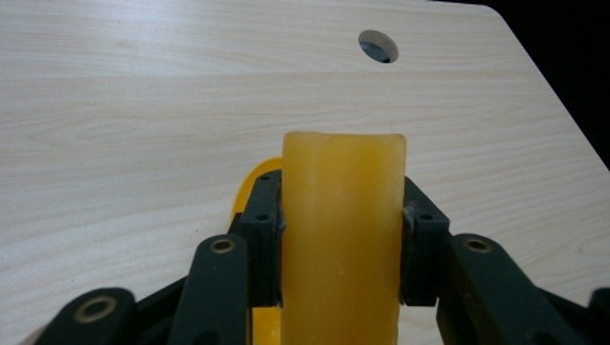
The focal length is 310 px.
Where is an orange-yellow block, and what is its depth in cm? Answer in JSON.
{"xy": [344, 168], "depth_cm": 7.3}
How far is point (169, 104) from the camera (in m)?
0.23
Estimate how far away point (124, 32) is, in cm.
24.6
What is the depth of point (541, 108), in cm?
38.5
